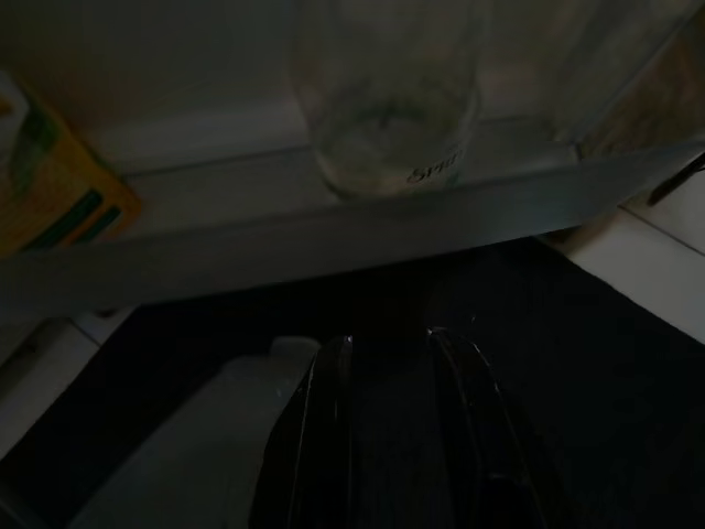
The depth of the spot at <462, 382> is 3in.
